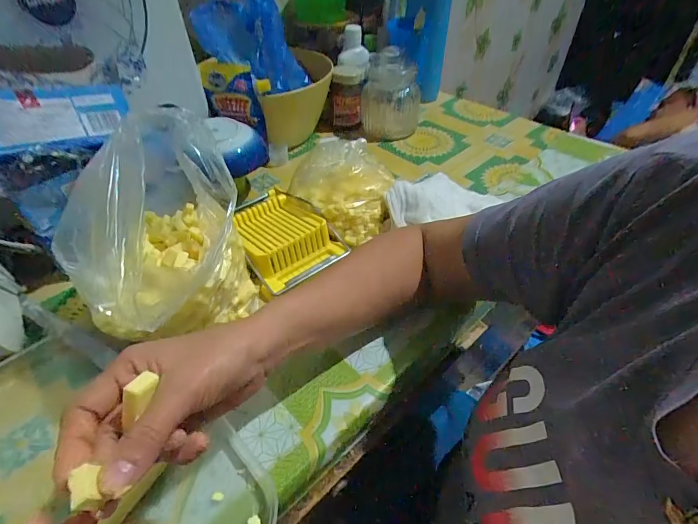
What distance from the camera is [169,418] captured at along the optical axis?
20.9cm

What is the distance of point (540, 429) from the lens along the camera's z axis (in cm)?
23.9

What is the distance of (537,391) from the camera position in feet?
0.835

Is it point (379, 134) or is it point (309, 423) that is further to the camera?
point (379, 134)

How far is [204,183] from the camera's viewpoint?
347 mm

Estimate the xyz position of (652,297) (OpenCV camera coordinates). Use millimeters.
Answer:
(164, 19, 203)

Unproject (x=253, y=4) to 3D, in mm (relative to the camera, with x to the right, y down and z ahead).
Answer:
(-138, -370, 543)

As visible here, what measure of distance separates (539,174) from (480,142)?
131mm

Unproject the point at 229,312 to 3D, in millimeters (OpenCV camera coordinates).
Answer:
(-129, 55, 403)

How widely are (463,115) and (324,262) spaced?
51.5cm

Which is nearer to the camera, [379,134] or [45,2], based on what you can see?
[45,2]

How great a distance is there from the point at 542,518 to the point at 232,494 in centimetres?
22.3

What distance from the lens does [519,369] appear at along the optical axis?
277mm

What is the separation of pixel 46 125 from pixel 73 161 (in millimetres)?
58

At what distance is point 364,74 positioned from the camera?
2.431ft

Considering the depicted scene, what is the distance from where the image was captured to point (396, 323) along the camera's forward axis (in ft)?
1.309

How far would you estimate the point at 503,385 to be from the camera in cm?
28.5

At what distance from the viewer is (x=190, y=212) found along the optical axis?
16.15 inches

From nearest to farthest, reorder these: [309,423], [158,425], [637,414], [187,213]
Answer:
[637,414] < [158,425] < [309,423] < [187,213]

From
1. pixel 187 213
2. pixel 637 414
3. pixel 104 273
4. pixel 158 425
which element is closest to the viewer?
pixel 637 414

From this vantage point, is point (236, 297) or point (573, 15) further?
point (573, 15)

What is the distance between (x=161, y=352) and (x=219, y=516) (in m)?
0.147

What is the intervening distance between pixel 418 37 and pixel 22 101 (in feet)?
2.281
